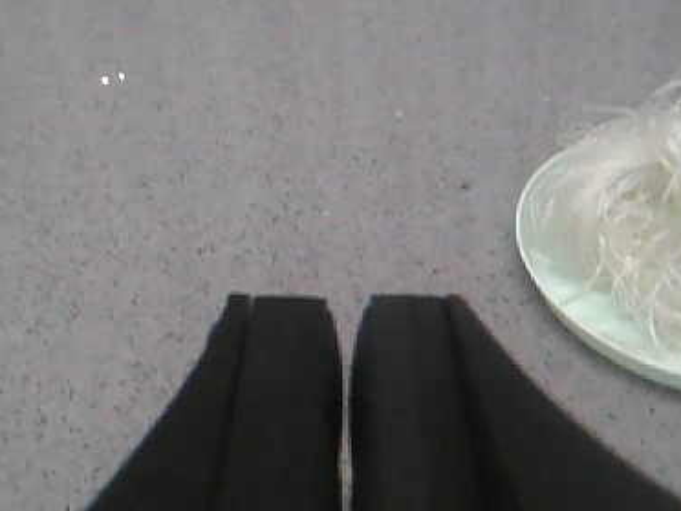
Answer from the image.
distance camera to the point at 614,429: 373 mm
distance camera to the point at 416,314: 114 mm
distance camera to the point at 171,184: 518 mm
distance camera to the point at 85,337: 433 mm
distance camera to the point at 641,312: 376 mm
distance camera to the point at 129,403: 402 mm
